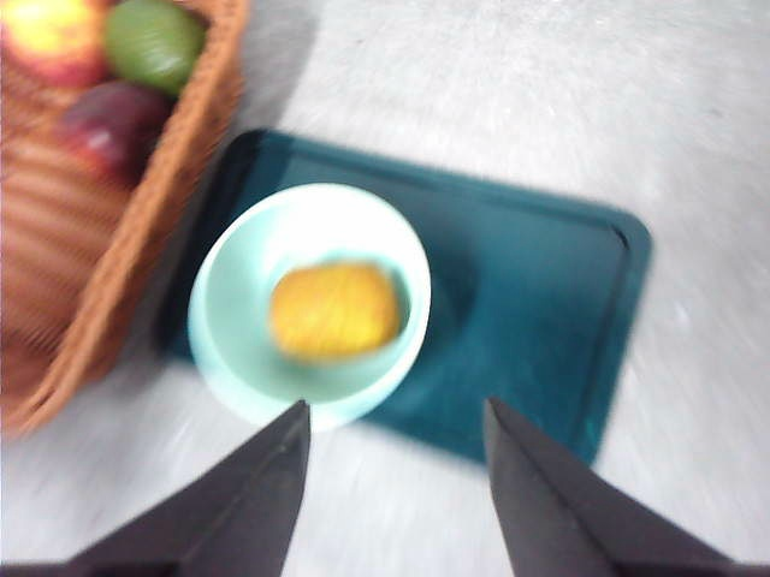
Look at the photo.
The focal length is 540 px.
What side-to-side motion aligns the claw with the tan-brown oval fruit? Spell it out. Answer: Three centimetres to the left.
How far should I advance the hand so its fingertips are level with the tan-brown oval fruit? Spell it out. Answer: Fourteen centimetres.
